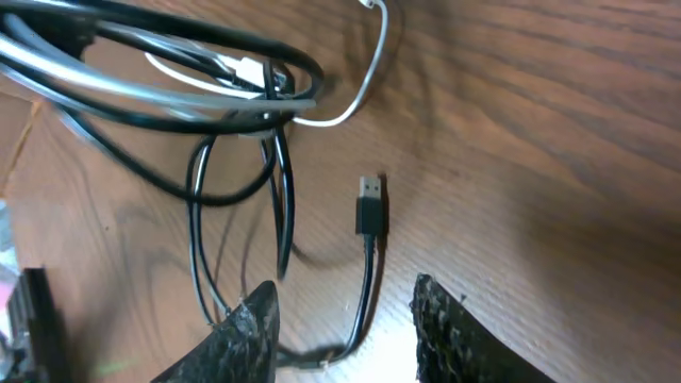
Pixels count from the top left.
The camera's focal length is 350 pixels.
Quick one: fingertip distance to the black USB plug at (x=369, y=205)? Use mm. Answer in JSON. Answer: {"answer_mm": 101}
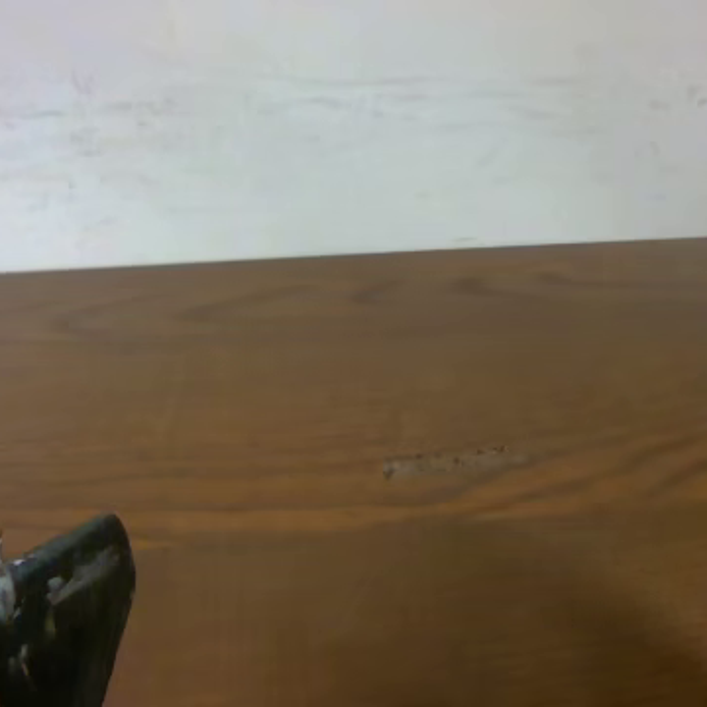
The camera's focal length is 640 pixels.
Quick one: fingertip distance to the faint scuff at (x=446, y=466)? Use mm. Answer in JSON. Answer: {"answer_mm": 261}
